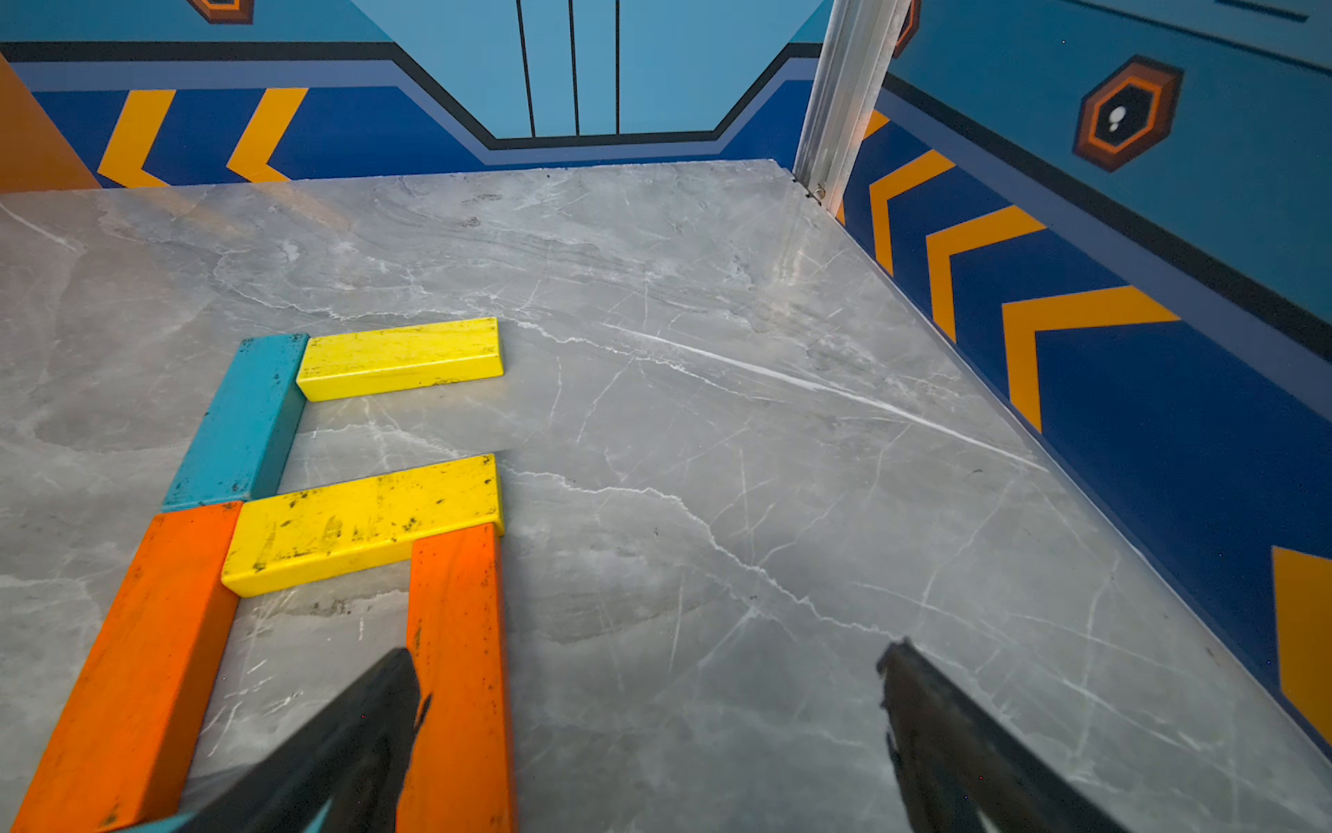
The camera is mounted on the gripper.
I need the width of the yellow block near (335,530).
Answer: about 3.2 cm
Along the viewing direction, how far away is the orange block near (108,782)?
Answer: about 12.0 cm
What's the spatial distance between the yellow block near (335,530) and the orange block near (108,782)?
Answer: about 7.3 cm
